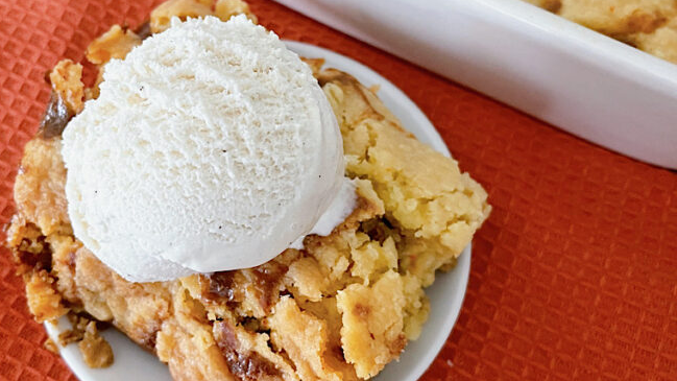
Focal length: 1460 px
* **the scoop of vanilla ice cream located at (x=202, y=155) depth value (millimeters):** 336
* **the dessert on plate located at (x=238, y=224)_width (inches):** 4.2
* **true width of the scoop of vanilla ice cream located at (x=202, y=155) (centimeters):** 6.5
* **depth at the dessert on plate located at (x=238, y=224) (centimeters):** 33.8
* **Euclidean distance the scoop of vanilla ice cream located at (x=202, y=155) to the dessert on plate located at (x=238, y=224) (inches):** 0.7
